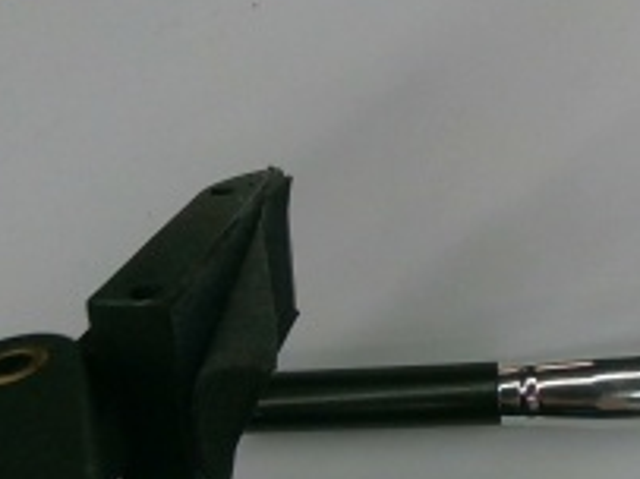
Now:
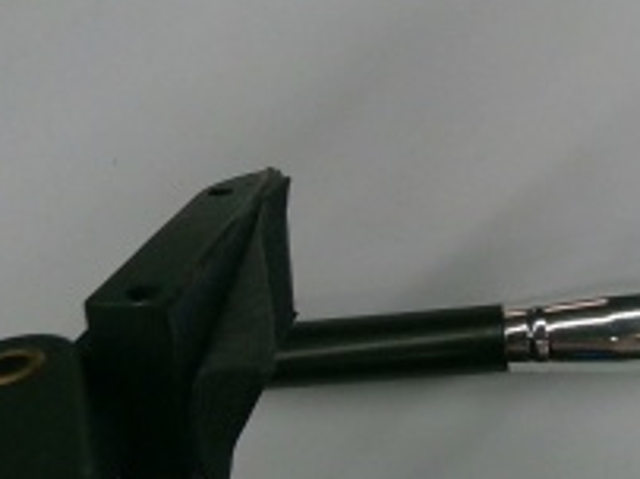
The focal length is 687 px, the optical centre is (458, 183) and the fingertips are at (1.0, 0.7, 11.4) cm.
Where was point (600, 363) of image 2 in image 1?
[585, 420]
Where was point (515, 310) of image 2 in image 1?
[509, 367]
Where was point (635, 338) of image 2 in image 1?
[616, 398]
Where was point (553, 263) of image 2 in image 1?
[544, 326]
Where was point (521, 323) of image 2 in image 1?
[514, 379]
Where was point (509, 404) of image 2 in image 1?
[499, 458]
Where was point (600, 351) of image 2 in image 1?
[586, 408]
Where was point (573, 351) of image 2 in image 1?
[561, 407]
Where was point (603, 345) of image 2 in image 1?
[589, 402]
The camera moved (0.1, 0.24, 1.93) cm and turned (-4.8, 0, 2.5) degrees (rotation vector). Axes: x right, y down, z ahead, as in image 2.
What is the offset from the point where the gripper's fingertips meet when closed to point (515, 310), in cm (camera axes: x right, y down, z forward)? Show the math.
In image 1: (509, 367)
Lens distortion: small
Without the rotation = (509, 367) rotated by (4.8, 0, -2.5) degrees = (515, 304)
Shift in y = 304 - 310 = -6 px, too small to triangulate
Estimated depth ≈ 16.8 cm
Right of the camera = (x - centre x) · depth / focal length = (515 - 458) · 16.8 / 687 = 1.4 cm
Down from the camera = (y - centre y) · depth / focal length = (310 - 183) · 16.8 / 687 = 3.1 cm
Offset = (right, down, depth) - fingertips = (1.4, 3.1, 16.8) - (1.0, 0.7, 11.4) = (0.4, 2.4, 5.4) cm
If I closed now, would that point be between the fingertips? no
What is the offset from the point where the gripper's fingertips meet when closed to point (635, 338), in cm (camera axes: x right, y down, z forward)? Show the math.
In image 1: (616, 398)
Lens distortion: small
Without the rotation = (616, 398) rotated by (4.8, 0, -2.5) degrees = (620, 329)
Shift in x = 620 - 635 = -15 px
Pixels from centre = 620 - 458 = 162 px
Depth = (focal length · move right - pixels from centre · move ahead) / shift = (687 · 0.1 - 162 · 1.93) / (-15) = (68.7 - 312.66) / (-15) = -243.96 / (-15) = 16.3 cm
Right of the camera = (x - centre x) · depth / focal length = (635 - 458) · 16.3 / 687 = 4.2 cm
Down from the camera = (y - centre y) · depth / focal length = (338 - 183) · 16.3 / 687 = 3.7 cm
Offset = (right, down, depth) - fingertips = (4.2, 3.7, 16.3) - (1.0, 0.7, 11.4) = (3.2, 3.0, 4.9) cm
If I closed now, would that point be between the fingertips? no
